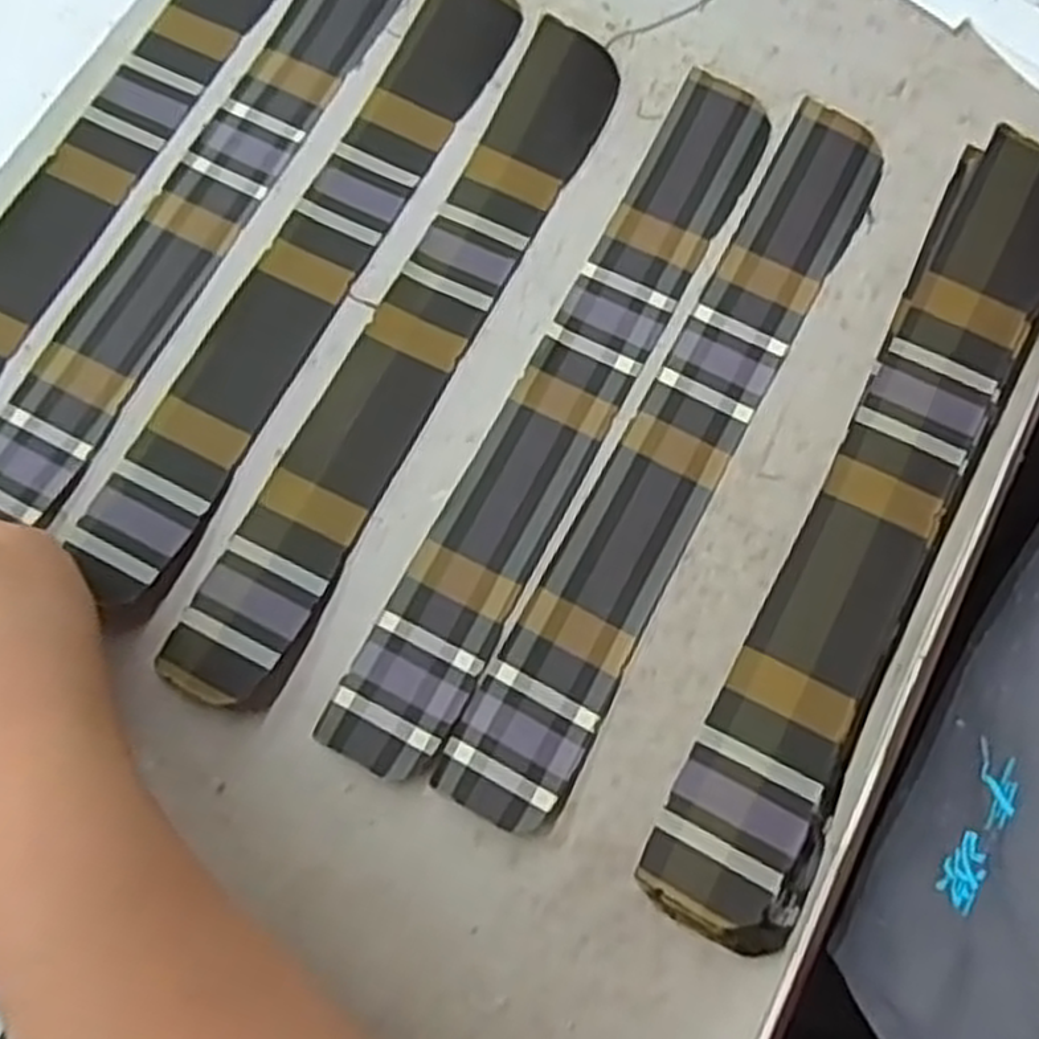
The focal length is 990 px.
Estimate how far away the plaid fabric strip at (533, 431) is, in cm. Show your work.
Edge pixels: (739, 93), (364, 769)
Real span ≈ 25.8 cm
Apparent span = √((739 - 364)² + (769 - 93)²) = 773 px
Depth = focal length · real span / apparent span = 990 · 25.8 / 773 = 33.0 cm
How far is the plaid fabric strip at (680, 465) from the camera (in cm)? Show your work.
Edge pixels: (839, 119), (484, 815)
Real span ≈ 25.5 cm
Apparent span = √((839 - 484)² + (815 - 119)²) = 781 px
Depth = focal length · real span / apparent span = 990 · 25.5 / 781 = 32.3 cm
